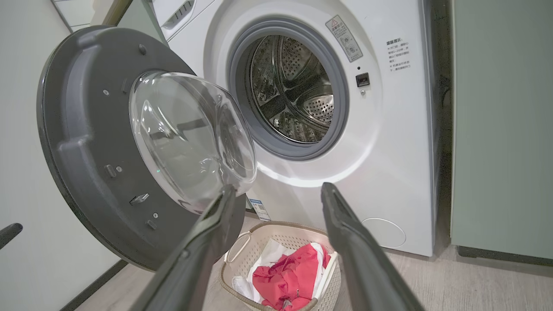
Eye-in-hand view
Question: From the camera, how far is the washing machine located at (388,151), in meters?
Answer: 0.415 meters

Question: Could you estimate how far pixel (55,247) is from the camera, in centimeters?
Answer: 82.2 centimeters

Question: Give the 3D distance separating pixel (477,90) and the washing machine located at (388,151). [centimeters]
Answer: 16.5 centimeters

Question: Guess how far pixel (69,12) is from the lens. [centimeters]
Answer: 79.5 centimeters

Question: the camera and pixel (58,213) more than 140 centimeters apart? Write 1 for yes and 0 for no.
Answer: 0

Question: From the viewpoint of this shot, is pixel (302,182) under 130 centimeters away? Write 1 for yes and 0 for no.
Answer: 1

